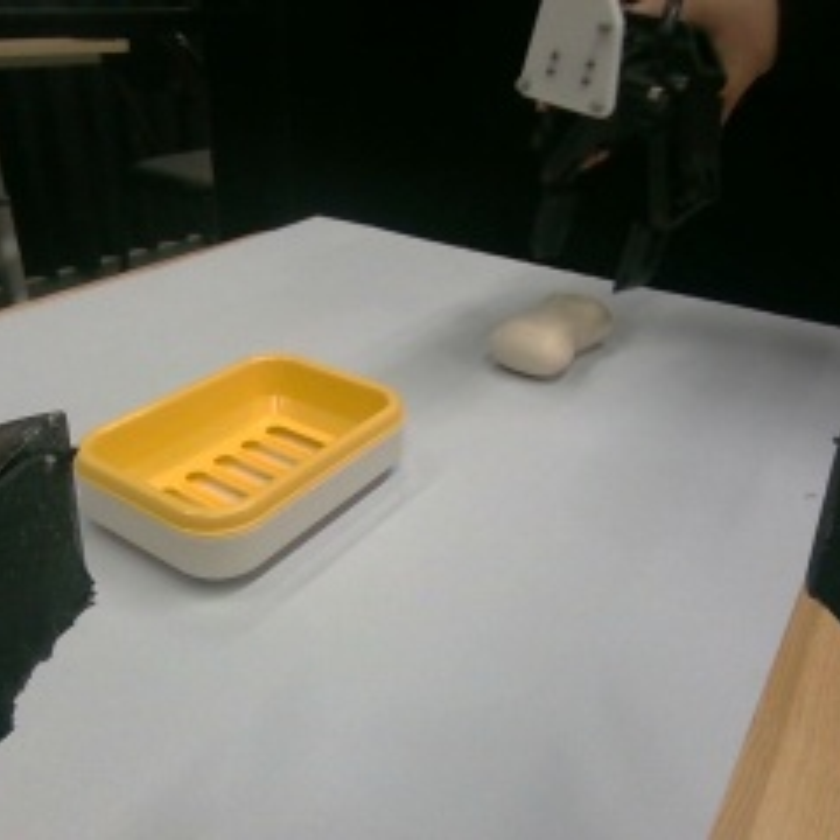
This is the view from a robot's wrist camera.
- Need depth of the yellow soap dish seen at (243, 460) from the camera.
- About 35 cm from the camera.
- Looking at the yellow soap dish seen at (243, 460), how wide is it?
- I'd put it at 14 cm.
